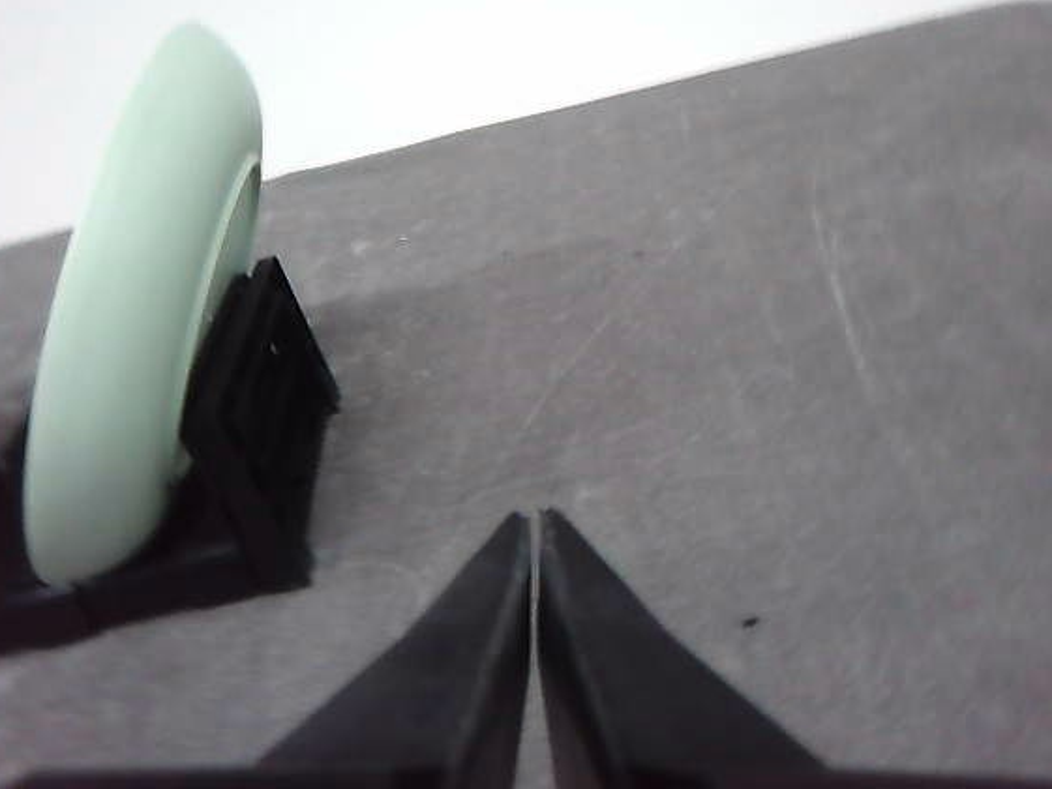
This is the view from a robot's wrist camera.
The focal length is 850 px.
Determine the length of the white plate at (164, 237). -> 7 inches
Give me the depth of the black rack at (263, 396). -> 12 inches
